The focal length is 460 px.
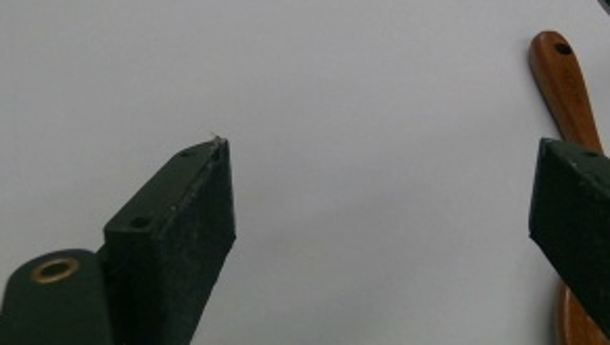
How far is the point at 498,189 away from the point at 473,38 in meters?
0.099

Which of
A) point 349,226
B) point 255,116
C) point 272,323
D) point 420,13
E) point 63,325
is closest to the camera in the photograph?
point 63,325

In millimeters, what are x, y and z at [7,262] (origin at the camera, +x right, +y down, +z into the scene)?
(-106, 32, 171)

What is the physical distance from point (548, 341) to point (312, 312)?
0.085m

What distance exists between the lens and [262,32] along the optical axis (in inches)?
9.51

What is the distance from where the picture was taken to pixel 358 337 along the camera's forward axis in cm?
16.0

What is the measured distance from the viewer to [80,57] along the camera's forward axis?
0.226m

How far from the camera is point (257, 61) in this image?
229 mm

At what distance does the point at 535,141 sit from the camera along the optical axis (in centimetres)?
20.9

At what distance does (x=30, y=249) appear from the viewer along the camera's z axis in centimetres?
17.4

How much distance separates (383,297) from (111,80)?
158 millimetres

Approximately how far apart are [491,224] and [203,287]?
13.7 cm

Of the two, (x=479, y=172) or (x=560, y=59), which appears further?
(x=560, y=59)

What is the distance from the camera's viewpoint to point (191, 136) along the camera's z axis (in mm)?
203

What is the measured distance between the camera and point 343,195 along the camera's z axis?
190 millimetres

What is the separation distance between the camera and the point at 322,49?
23.6 cm

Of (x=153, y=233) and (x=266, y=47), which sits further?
(x=266, y=47)

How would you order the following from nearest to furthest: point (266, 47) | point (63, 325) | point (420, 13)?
point (63, 325) → point (266, 47) → point (420, 13)

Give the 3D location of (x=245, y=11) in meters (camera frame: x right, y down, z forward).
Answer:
(-0.033, -0.090, 0.250)

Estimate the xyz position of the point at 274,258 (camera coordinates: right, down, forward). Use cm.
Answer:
(-1.1, 3.2, 17.5)

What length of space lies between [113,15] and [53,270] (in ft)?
0.689

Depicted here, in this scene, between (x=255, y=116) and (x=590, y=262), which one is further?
(x=255, y=116)
